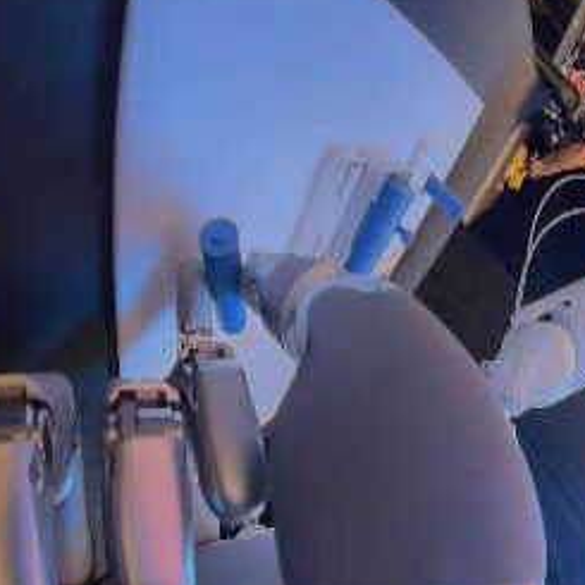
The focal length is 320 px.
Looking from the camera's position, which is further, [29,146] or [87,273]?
[87,273]

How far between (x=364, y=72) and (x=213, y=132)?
8.6 centimetres

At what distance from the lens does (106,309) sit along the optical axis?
11.3 cm

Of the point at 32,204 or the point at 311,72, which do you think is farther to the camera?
the point at 311,72

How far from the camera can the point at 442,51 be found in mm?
188

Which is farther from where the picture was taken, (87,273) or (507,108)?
(507,108)

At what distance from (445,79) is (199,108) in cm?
20.5

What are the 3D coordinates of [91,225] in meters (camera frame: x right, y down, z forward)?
(-0.064, -0.019, 0.090)

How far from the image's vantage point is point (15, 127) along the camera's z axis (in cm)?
5.7

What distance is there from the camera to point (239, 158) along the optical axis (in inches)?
4.81

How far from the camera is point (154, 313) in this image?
13.2 cm

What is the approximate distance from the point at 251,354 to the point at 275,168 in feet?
0.431

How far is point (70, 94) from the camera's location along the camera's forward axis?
0.212 feet

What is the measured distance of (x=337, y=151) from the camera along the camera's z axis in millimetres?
169

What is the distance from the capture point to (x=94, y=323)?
110mm

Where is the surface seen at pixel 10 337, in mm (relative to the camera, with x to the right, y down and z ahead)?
(-93, 9, 81)

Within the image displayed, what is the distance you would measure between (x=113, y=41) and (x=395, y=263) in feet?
1.329

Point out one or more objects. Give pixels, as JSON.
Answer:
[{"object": "small blue cylinder", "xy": [218, 271]}]
